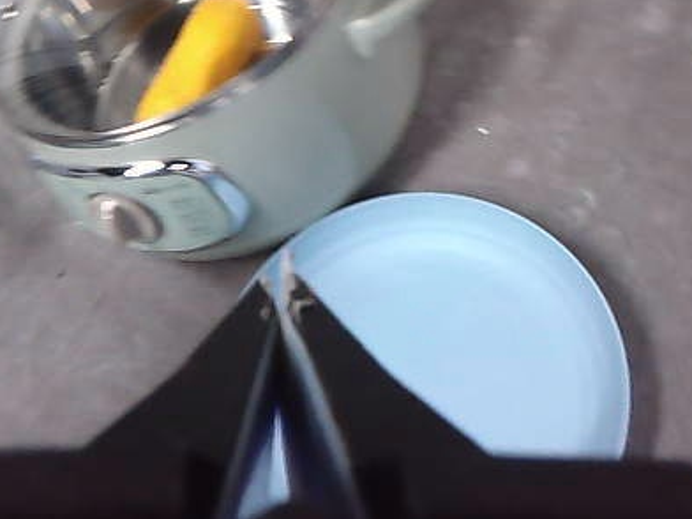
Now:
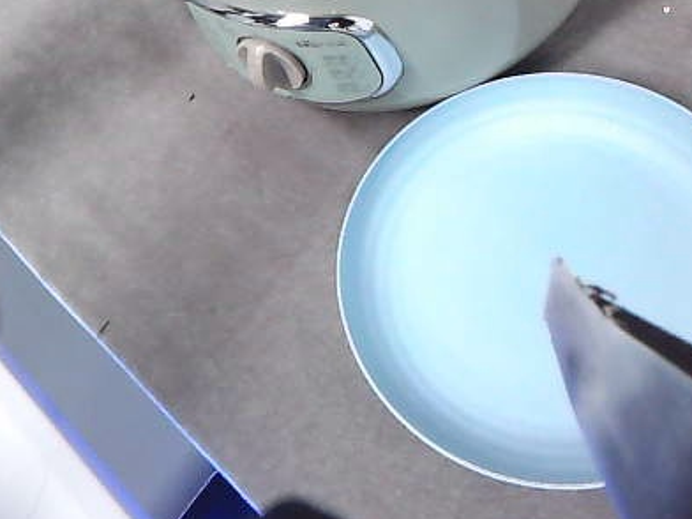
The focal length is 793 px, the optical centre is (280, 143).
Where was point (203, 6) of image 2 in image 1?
[55, 171]
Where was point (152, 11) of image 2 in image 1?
[20, 198]
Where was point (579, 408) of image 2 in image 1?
moved
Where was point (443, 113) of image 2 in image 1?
[299, 247]
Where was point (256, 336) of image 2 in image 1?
hidden
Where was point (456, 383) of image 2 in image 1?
out of view
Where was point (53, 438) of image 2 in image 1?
out of view
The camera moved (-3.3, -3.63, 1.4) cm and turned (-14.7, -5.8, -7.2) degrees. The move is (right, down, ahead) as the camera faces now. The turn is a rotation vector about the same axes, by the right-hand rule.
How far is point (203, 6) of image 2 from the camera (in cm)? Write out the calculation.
Same point in image 1: (55, 171)
Lens distortion: small
Without the rotation = (55, 171) rotated by (14.7, 5.8, 7.2) degrees = (146, -57)
Shift in y = -57 - 6 = -63 px
Pixels from centre = -57 - 143 = -200 px
Depth = (focal length * move down - pixels from centre * move ahead) / shift = (793 * (-3.63) - (-200) * 1.4) / (-63) = (-2878.59 - (-280)) / (-63) = -2598.59 / (-63) = 41.2 cm
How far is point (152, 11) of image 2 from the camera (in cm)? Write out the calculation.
Same point in image 1: (20, 198)
Lens distortion: small
Without the rotation = (20, 198) rotated by (14.7, 5.8, 7.2) degrees = (110, -34)
Shift in y = -34 - 11 = -45 px
Pixels from centre = -34 - 143 = -177 px
Depth = (focal length * move down - pixels from centre * move ahead) / shift = (793 * (-3.63) - (-177) * 1.4) / (-45) = (-2878.59 - (-247.8)) / (-45) = -2630.79 / (-45) = 58.5 cm
